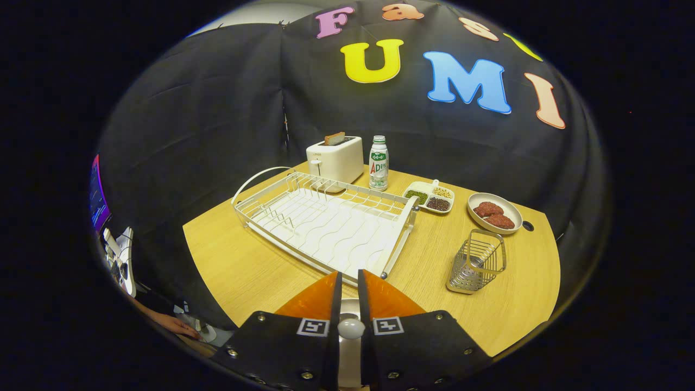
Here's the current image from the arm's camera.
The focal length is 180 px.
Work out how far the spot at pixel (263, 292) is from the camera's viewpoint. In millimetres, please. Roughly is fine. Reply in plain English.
The distance between the camera and the spot at pixel (263, 292) comes out to 259 mm.
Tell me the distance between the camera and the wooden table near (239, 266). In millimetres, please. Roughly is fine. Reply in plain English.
Looking through the camera, the wooden table near (239, 266) is about 309 mm away.
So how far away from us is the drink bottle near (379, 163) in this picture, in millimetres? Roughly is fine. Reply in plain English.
The drink bottle near (379, 163) is at a depth of 520 mm.
